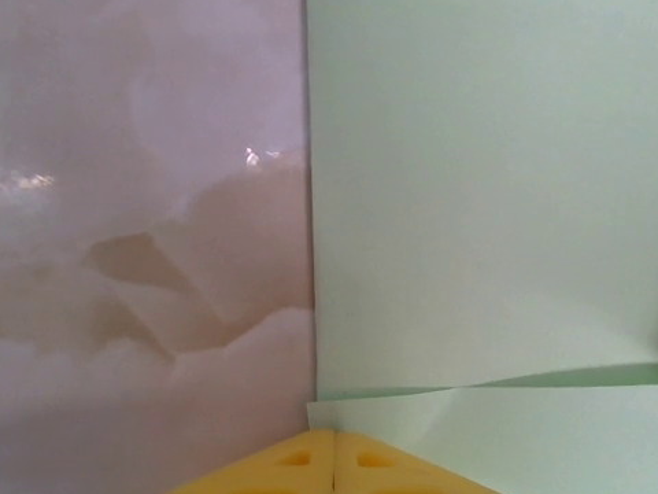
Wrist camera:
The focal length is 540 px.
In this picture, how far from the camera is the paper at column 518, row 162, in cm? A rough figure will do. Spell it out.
Ten centimetres
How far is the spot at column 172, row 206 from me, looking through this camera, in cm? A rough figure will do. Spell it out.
Eight centimetres
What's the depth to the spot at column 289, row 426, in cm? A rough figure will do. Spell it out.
Nine centimetres
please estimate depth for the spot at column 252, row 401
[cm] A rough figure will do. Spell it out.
Nine centimetres
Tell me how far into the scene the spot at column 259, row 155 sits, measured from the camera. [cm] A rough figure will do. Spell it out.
Eight centimetres
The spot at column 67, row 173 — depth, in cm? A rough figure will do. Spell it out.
Seven centimetres
